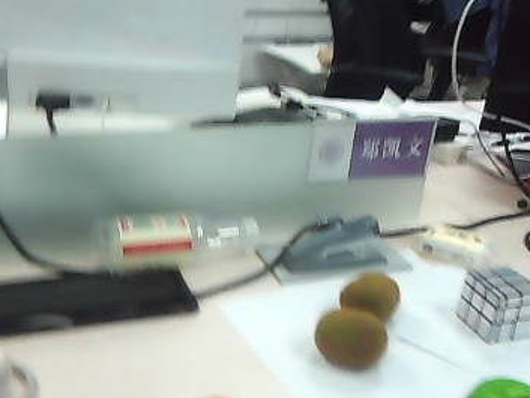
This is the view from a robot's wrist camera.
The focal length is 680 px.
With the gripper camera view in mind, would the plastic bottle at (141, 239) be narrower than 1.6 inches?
Nope
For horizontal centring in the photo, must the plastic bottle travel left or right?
Right
